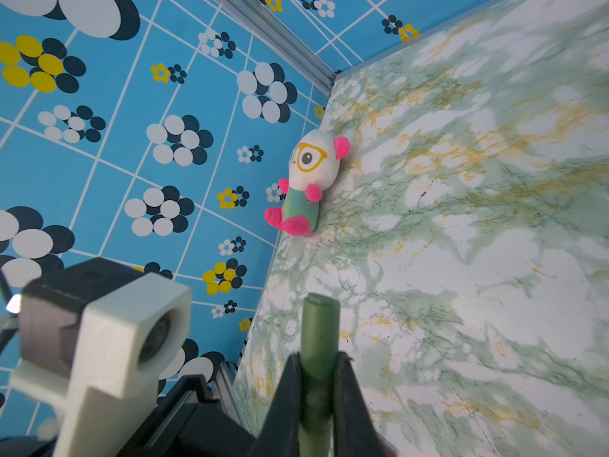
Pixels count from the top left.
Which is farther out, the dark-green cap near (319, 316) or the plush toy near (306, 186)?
The plush toy is more distant.
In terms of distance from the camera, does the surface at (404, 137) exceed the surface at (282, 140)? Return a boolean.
false
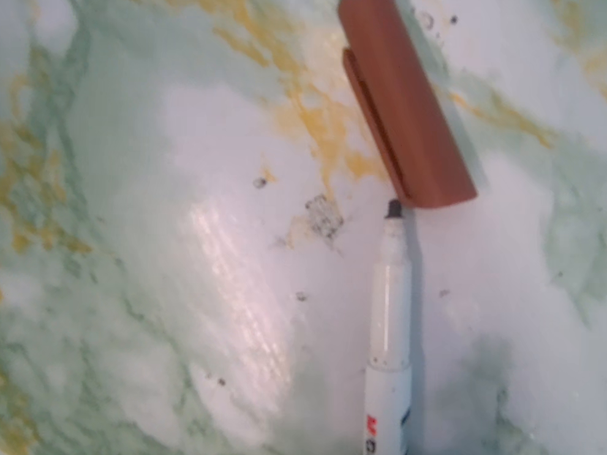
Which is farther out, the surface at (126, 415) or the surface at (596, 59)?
The surface at (126, 415) is more distant.
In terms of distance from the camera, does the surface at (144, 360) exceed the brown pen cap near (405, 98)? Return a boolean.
true
